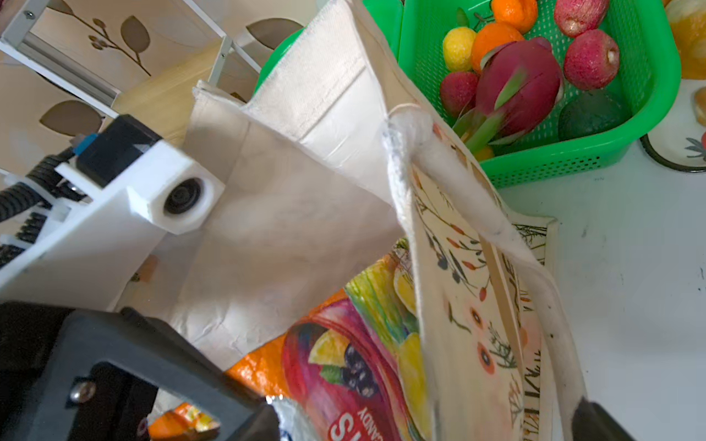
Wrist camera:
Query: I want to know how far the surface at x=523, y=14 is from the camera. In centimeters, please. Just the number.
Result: 43
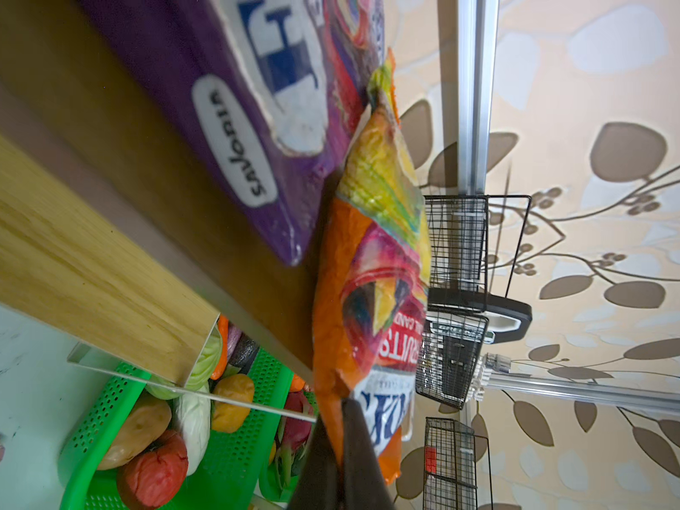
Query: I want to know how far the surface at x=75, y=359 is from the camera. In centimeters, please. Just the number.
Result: 31
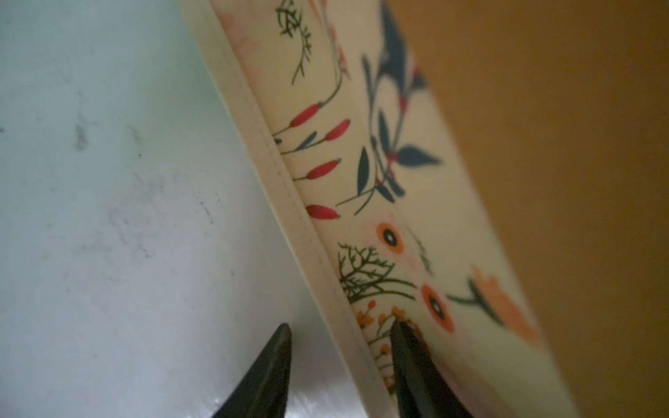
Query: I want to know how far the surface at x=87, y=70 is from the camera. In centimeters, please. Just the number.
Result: 10
